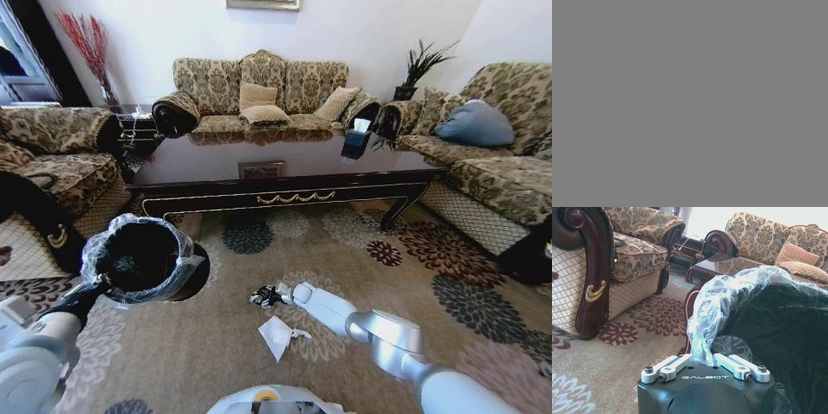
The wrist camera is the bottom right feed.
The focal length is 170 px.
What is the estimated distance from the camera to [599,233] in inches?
26.35

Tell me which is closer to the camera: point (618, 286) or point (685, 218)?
point (618, 286)

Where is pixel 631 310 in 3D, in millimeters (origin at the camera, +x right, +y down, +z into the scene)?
(-426, -16, 1226)

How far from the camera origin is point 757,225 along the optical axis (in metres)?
2.131

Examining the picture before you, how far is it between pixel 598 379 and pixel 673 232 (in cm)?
113.9

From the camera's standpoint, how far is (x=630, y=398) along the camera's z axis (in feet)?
2.160

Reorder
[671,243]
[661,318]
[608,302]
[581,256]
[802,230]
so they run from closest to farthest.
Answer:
[581,256]
[608,302]
[661,318]
[671,243]
[802,230]

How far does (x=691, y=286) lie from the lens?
206.4 cm

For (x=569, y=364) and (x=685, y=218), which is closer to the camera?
(x=569, y=364)

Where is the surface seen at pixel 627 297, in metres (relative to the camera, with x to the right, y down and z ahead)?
(-0.397, -0.101, 1.071)

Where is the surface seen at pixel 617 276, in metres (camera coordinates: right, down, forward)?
(-0.378, -0.190, 0.875)

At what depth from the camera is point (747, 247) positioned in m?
2.201

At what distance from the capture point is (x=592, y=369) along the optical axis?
0.729m

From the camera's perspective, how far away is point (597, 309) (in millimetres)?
826

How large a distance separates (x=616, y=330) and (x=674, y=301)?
658 millimetres

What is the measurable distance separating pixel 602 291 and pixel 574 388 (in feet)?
1.398

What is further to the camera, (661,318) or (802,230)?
(802,230)

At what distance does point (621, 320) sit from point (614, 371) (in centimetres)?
41.7

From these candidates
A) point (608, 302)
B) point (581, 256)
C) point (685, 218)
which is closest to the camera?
point (581, 256)

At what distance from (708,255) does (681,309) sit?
32.65 inches

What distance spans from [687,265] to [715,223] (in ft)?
2.455

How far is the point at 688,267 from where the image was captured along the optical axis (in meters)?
2.794

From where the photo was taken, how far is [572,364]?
72.5cm
